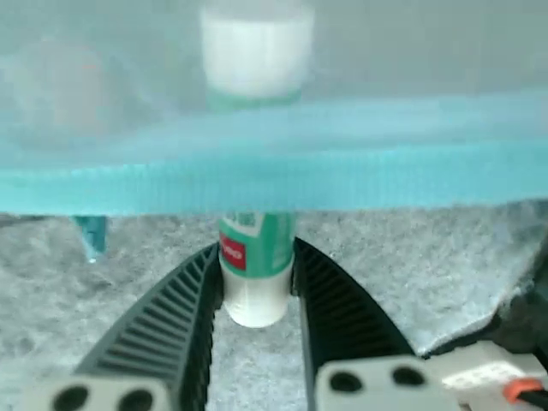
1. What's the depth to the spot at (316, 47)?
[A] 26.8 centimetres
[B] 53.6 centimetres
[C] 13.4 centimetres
[C]
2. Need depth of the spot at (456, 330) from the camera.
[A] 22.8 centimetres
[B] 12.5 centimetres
[A]
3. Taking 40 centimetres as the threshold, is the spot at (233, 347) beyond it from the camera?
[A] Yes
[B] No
[B]
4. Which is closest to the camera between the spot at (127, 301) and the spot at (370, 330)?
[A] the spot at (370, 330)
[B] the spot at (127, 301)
[A]
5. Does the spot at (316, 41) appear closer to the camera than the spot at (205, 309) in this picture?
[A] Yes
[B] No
[B]
